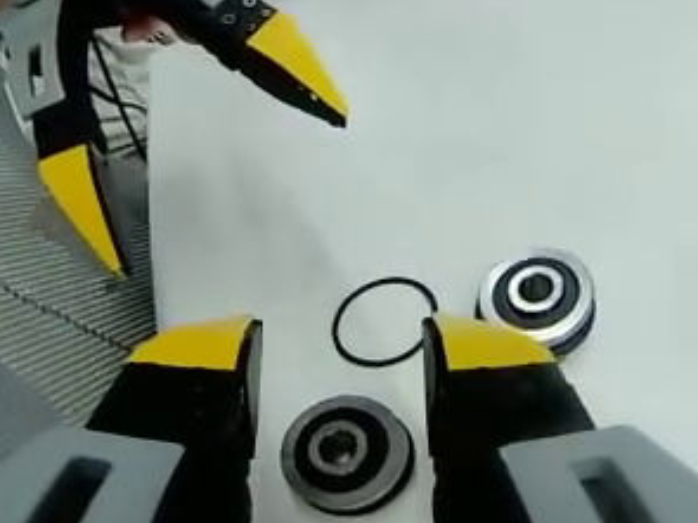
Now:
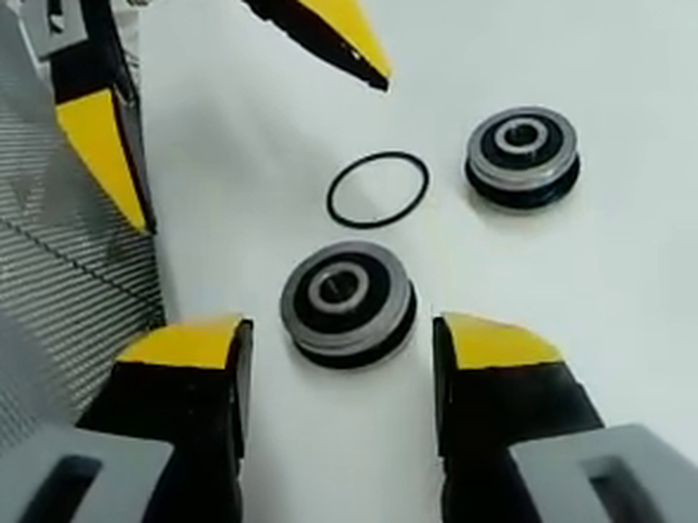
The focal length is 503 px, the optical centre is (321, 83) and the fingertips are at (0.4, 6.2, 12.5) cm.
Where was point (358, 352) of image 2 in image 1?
[363, 506]
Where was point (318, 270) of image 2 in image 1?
[317, 426]
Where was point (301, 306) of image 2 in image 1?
[303, 465]
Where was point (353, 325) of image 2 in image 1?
[356, 485]
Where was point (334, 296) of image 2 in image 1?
[335, 459]
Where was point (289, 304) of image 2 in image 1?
[290, 459]
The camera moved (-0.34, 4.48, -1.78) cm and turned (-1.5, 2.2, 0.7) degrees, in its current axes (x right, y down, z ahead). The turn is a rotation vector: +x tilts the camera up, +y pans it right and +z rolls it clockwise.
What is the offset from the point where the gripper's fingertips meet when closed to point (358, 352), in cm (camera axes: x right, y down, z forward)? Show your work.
Same point in image 1: (363, 506)
Lens distortion: too large to triangulate
Depth ≈ 12.9 cm
Right of the camera ≈ 1.0 cm
Down from the camera ≈ 7.7 cm
Offset = (right, down, depth) - fingertips = (1.0, 7.7, 12.9) - (0.4, 6.2, 12.5) = (0.6, 1.5, 0.4) cm
If I closed now, would that point be between the fingertips? maybe
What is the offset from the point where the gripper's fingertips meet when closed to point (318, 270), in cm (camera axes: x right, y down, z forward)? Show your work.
Same point in image 1: (317, 426)
Lens distortion: too large to triangulate
Depth ≈ 15.4 cm
Right of the camera ≈ -0.1 cm
Down from the camera ≈ 6.0 cm
Offset = (right, down, depth) - fingertips = (-0.1, 6.0, 15.4) - (0.4, 6.2, 12.5) = (-0.5, -0.2, 2.9) cm
If I closed now, would that point be between the fingertips? no
